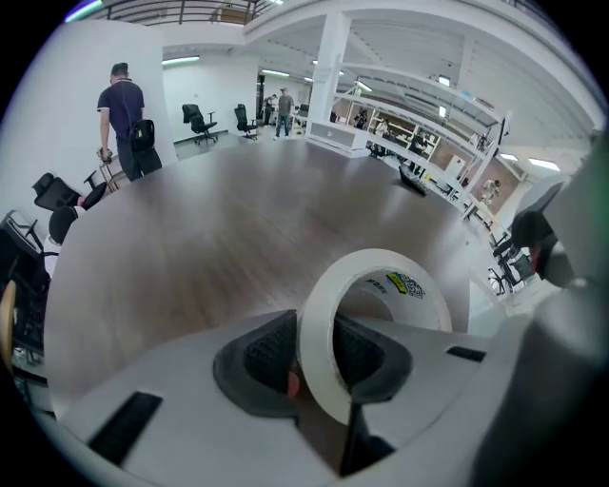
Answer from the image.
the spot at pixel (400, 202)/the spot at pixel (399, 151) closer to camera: The spot at pixel (400, 202)
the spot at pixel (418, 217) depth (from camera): 0.32 m
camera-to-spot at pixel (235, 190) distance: 0.27 m
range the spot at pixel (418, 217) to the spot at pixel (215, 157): 0.63 m
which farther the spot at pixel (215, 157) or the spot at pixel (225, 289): The spot at pixel (215, 157)
